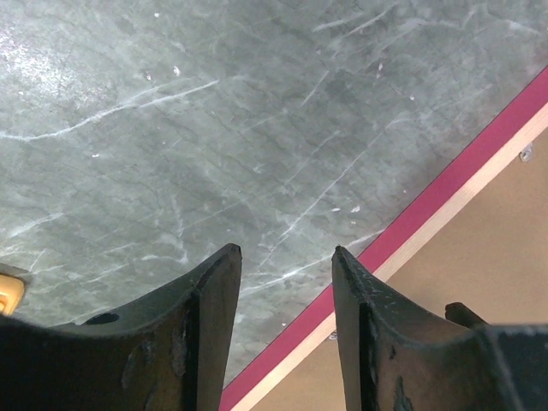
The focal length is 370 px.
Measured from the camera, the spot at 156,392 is 6.8 centimeters away.
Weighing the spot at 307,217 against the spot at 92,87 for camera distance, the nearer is the spot at 92,87.
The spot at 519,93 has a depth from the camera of 20.6 centimeters.
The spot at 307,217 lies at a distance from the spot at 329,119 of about 6.0 centimeters.
